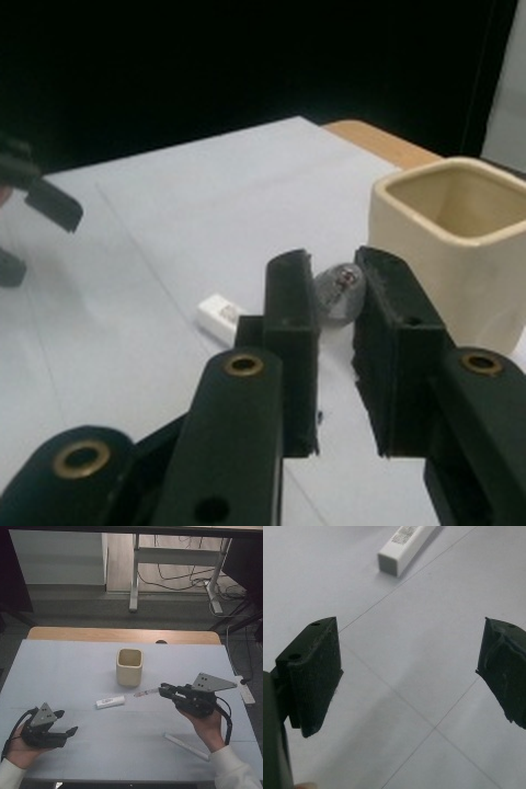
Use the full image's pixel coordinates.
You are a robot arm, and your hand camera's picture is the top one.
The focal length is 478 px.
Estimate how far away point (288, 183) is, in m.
0.51
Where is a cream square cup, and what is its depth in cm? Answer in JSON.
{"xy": [468, 248], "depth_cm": 21.8}
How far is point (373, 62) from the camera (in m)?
1.22
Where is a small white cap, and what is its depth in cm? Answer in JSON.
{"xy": [218, 314], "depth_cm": 31.2}
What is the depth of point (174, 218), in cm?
45.5
